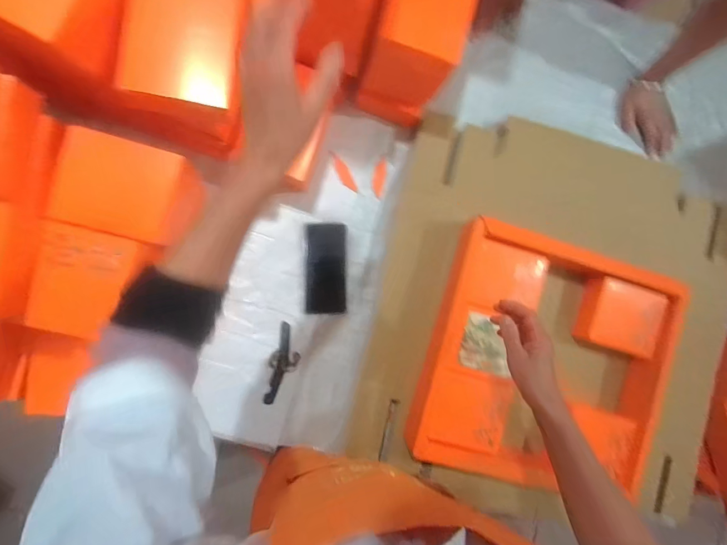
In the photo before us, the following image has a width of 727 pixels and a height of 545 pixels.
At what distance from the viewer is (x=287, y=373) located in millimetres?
663

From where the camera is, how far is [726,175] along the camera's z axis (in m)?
0.79

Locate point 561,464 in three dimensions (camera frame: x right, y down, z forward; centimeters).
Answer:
(22.5, 21.8, 42.5)

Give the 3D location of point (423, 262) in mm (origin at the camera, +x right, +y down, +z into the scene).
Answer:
(106, -19, 666)

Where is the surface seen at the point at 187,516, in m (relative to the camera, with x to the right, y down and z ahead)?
(-0.099, 0.137, 0.210)

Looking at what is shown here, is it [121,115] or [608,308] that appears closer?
[121,115]

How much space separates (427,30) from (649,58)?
0.60 meters

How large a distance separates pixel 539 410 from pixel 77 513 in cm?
43.5

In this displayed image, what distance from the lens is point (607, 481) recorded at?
0.40 metres

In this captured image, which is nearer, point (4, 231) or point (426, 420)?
point (4, 231)

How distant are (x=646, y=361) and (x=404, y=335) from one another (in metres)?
0.44

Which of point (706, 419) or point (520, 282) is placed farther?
point (706, 419)

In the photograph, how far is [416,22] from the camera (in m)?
0.50

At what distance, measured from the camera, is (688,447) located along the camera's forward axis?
923mm

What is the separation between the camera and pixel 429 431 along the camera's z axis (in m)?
0.60

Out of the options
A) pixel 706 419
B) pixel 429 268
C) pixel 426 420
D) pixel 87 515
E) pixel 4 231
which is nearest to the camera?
pixel 87 515

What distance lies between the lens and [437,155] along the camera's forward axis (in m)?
0.66

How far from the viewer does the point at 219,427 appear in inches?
24.85

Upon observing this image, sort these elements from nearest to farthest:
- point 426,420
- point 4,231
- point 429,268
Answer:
1. point 4,231
2. point 426,420
3. point 429,268

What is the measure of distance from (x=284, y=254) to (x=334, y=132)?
0.773ft

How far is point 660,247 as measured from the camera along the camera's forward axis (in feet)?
2.64

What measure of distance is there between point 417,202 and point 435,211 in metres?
0.04

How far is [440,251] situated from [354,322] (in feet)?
0.66
